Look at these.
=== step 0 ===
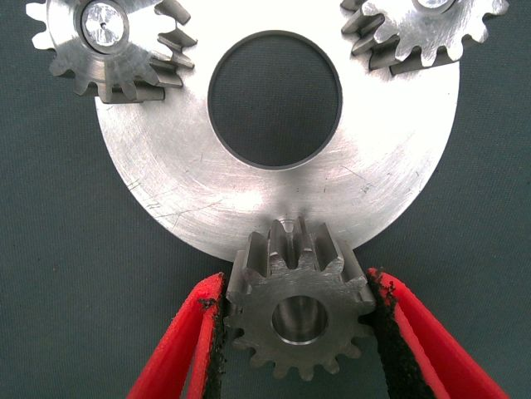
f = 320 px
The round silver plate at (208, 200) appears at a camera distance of 13.1 centimeters.
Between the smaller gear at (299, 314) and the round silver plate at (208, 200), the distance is 6.2 centimeters.
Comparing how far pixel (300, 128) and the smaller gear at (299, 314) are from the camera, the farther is pixel (300, 128).
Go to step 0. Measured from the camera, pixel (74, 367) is 16.4 centimeters away.
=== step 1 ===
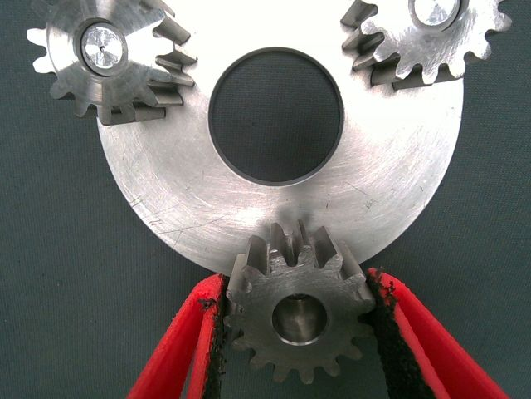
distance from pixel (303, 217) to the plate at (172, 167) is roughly 5.6 centimeters
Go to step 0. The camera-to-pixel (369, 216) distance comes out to 13.3 centimeters.
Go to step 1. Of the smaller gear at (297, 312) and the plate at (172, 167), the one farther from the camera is the plate.
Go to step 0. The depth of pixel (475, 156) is 13.1 centimeters.
